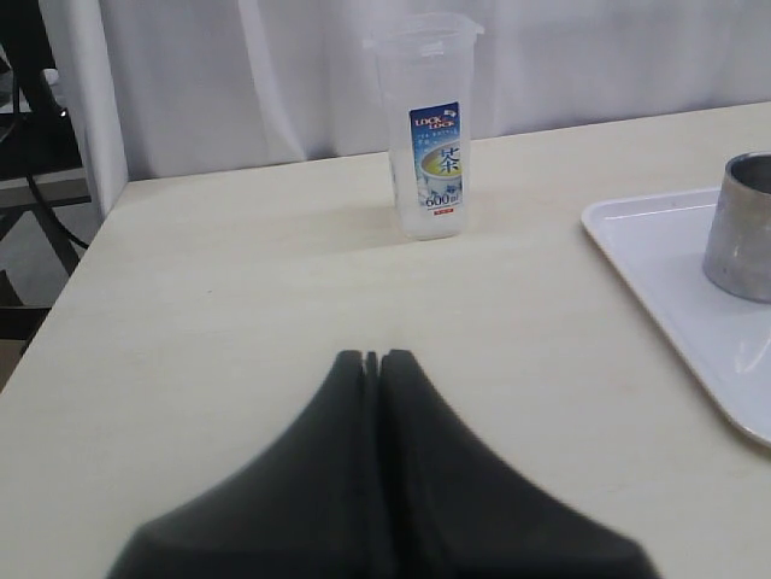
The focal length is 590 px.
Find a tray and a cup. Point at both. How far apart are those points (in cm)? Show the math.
Tray: pixel (652, 238), depth ≈ 47.7 cm
Cup: pixel (737, 258), depth ≈ 40.1 cm
Offset across the image ≈ 2.8 cm
Depth offset = 47.7 − 40.1 = 7.6 cm
Straight-line distance = √(offset across the image² + depth offset²) = √(2.8² + 7.6²) = 8.1 cm
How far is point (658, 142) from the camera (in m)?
0.626
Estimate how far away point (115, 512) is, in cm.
31.5
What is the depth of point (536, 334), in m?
0.397
